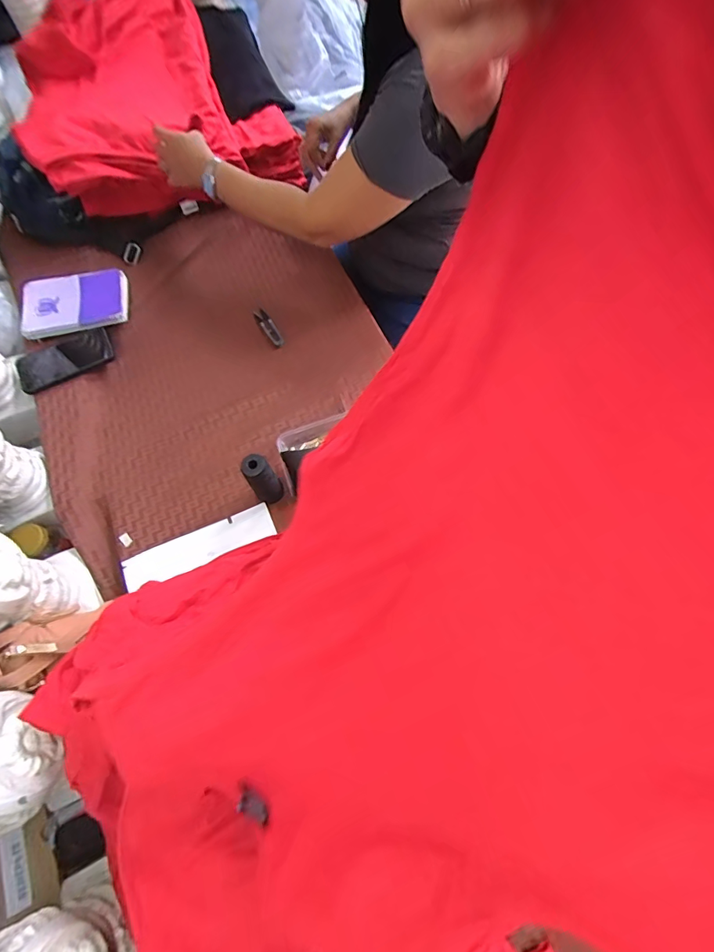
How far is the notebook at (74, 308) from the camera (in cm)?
81.5
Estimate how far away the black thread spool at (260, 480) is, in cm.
65.0
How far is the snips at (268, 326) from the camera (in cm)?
82.1
